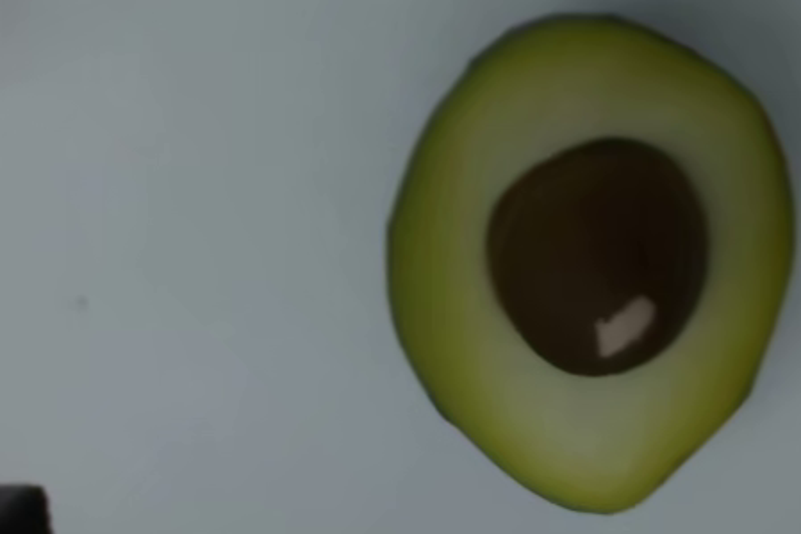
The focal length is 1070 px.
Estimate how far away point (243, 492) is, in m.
0.266
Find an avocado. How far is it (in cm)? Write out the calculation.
Position in the image: (591, 234)
Edge pixels: (489, 455), (690, 53)
Apparent span = √((690 − 489)² + (455 − 53)²) = 449 px
True span ≈ 7.7 cm
Distance from the camera = focal length × true span / apparent span = 1070 × 7.7 / 449 = 18.3 cm
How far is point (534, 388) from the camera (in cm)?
18.1
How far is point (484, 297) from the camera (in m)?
0.180
